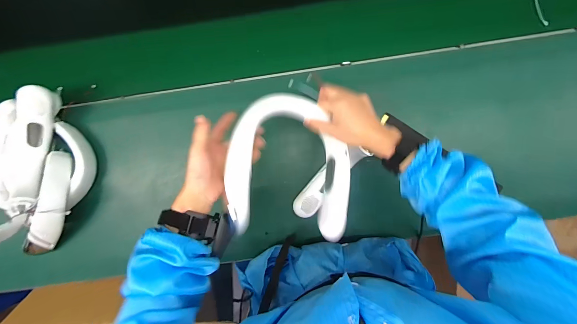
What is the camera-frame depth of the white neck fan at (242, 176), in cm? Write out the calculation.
Edge pixels: (322, 109), (323, 237)
True size across the view: about 19.3 cm
Apparent size = sqrt((323 - 322)^2 + (237 - 109)^2) = 128 px
Focal length: about 280 px
Distance = focal length * true size / apparent size = 280 * 19.3 / 128 = 42.2 cm
